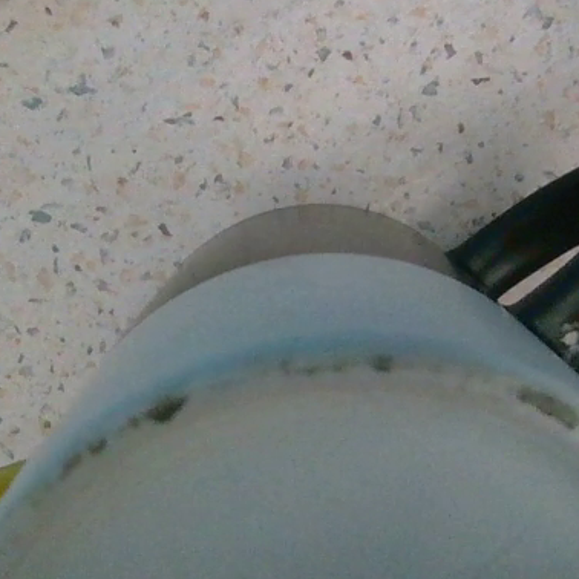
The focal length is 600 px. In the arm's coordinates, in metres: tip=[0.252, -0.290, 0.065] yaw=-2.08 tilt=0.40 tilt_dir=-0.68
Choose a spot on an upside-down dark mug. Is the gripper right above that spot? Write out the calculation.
Upside-down dark mug: pixel (351, 523)
Spot straight below the gripper: (313, 397)
Error right in the picture ≈ 0.000 m
Error up in the picture ≈ 0.015 m (as if seen from straight overhead; perspective puts the point's pixel below the landing spot)
Picture right, in the arm's axes = (cos(yaw), sin(yaw)) = (cos(-2.08), sin(-2.08)) = (-0.487, -0.873)
Picture up, in the arm's axes = (-sin(yaw), cos(yaw)) = (0.873, -0.487)
Move = error right × picture right + error up × picture up = 0.000 × (-0.487, -0.873) + 0.015 × (0.873, -0.487) = (0.013, -0.007) m
Goal = tip + move = (0.252, -0.290) + (0.013, -0.007) = (0.265, -0.297) m
Length of the move = √(0.013² + (-0.007)²) = 0.015 m
Lined up (within 0.02 m)? 0.015 < 0.02, so yes
